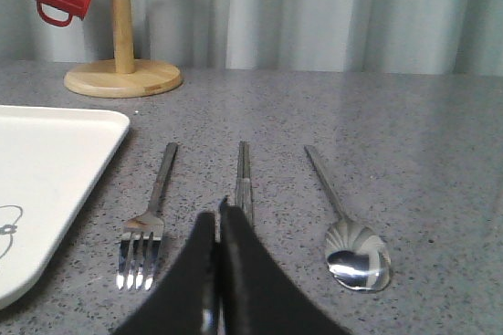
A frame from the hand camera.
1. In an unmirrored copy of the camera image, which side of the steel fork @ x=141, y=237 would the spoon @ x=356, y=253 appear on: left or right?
right
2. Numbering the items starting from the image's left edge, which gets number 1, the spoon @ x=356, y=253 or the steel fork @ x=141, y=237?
the steel fork
